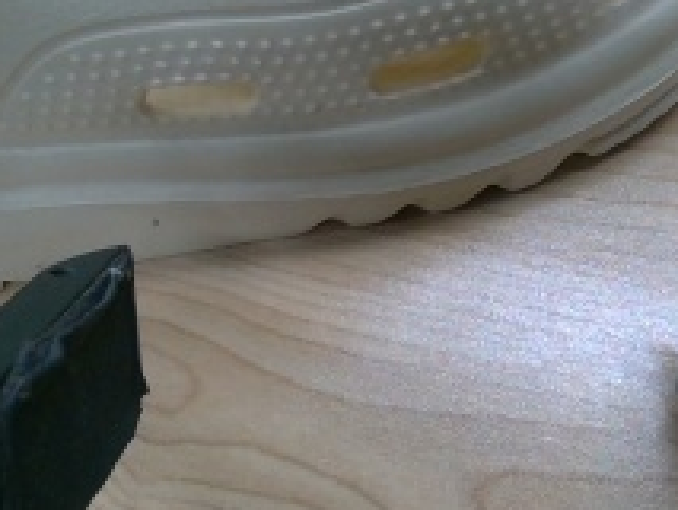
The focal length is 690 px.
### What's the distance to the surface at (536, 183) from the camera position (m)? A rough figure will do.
0.13 metres from the camera.

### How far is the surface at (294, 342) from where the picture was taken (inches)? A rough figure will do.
5 inches.

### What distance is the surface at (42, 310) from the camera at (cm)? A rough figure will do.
8 centimetres from the camera.

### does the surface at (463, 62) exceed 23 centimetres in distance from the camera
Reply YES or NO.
NO

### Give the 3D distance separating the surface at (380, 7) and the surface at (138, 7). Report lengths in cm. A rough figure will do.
About 3 centimetres, straight-line.

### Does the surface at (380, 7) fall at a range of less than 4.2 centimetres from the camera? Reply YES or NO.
NO

